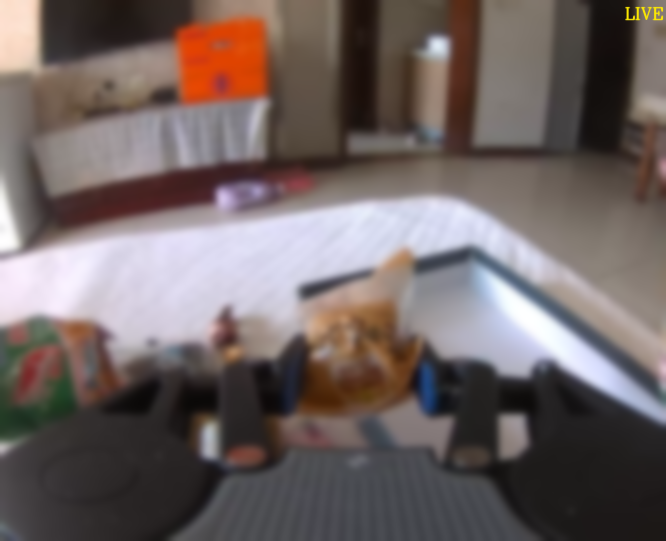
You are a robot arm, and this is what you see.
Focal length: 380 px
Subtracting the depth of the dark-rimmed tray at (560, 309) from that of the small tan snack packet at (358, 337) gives -4.8 inches.
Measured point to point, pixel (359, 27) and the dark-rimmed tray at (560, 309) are 142.3 inches apart.
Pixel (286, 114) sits 83.2 inches from the camera.
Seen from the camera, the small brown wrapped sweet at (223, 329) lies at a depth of 11.5 inches.
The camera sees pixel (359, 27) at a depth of 119.8 inches.
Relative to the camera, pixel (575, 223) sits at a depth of 64.4 inches.
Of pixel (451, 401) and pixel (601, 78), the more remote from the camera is pixel (601, 78).
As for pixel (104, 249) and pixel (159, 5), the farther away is pixel (159, 5).
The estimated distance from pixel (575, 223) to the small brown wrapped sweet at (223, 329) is 74.6 inches.
